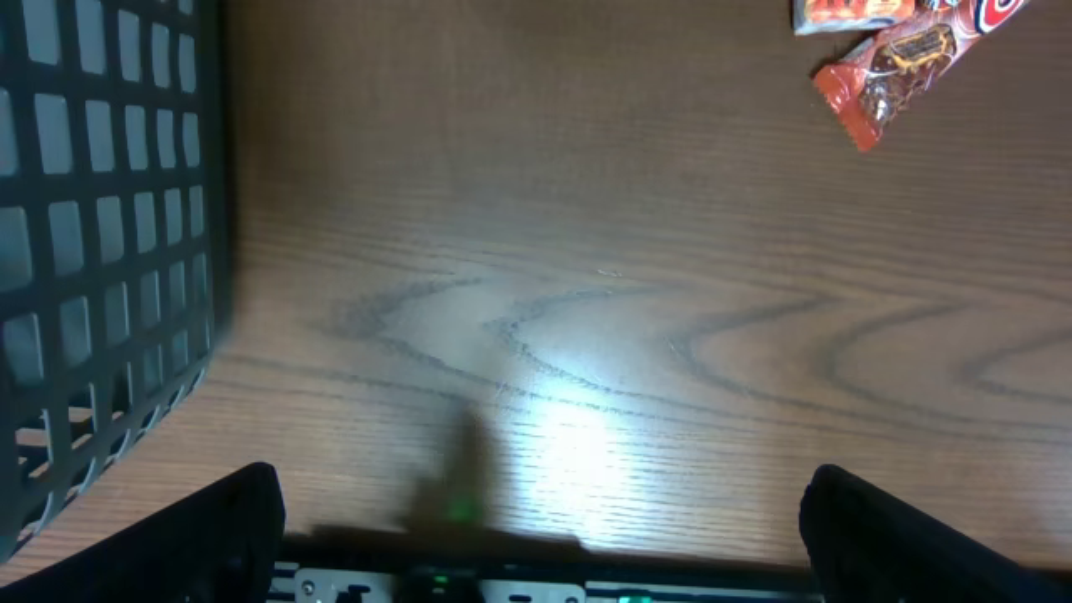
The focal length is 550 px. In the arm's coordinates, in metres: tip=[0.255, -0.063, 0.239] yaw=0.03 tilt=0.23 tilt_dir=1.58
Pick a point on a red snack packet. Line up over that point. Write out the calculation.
Red snack packet: pixel (868, 84)
Spot straight below the gripper: (535, 265)
Offset right in the picture ≈ 0.182 m
Offset up in the picture ≈ 0.107 m
Picture right, in the arm's axes = (cos(yaw), sin(yaw)) = (cos(0.03), sin(0.03)) = (1.000, 0.030)
Picture up, in the arm's axes = (-sin(yaw), cos(yaw)) = (-0.030, 1.000)
Move = offset right * picture right + offset up * picture up = 0.182 * (1.000, 0.030) + 0.107 * (-0.030, 1.000) = (0.179, 0.112) m
Goal = tip + move = (0.255, -0.063) + (0.179, 0.112) = (0.434, 0.049) m
Distance to move = sqrt(0.179^2 + 0.112^2) = 0.211 m
Lined up to begin with (within 0.02 m)? 0.211 >= 0.02, so no
